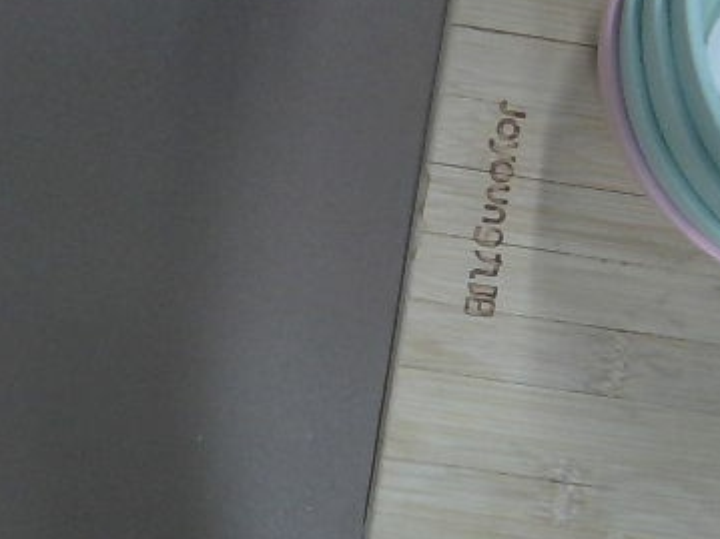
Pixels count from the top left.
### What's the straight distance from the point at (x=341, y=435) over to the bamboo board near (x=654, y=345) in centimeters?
10.9 cm.

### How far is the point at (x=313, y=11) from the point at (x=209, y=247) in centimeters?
8.7 cm.

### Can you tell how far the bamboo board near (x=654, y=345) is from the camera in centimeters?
30.9 cm.

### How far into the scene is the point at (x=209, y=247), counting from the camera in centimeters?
31.4 cm.

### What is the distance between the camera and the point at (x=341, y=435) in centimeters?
32.4 cm.

